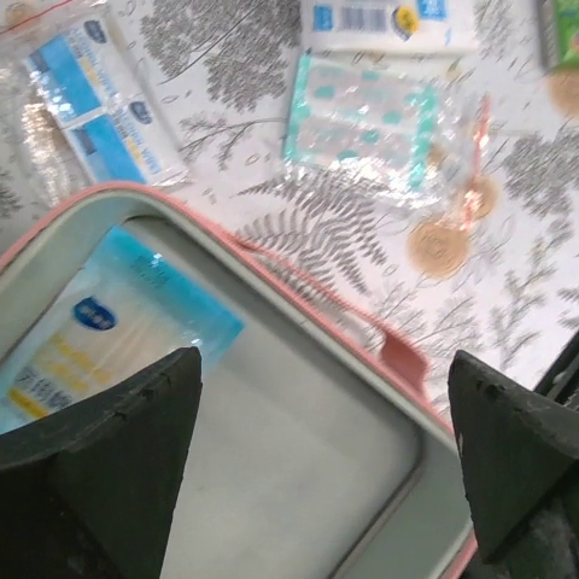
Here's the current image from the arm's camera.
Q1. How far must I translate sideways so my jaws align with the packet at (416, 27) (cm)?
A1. Right: 5.6 cm

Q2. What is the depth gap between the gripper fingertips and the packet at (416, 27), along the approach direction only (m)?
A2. ~0.244 m

